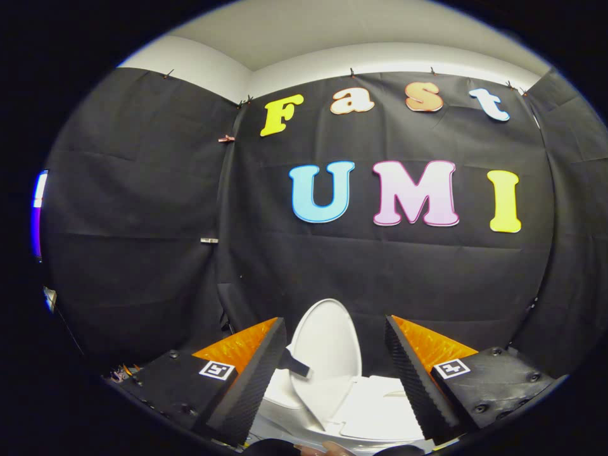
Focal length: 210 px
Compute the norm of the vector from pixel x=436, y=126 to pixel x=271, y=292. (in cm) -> Approx. 131.8 centimeters
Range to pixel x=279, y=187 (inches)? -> Approx. 43.6 inches
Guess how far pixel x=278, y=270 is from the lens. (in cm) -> Approx. 107.2 centimeters
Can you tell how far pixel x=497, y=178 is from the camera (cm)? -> Approx. 57.0 centimeters
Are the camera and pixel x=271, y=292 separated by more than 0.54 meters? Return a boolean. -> True
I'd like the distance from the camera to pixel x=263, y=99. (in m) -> Approx. 1.326 meters
